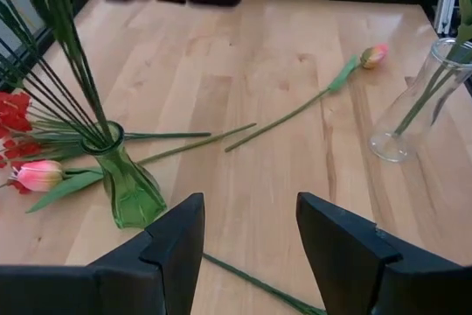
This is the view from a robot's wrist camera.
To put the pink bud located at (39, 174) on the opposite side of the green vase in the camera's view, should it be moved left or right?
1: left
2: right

2: right

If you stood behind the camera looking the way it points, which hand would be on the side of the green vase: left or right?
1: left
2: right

1: left

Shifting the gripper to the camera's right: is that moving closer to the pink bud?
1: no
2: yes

1: no

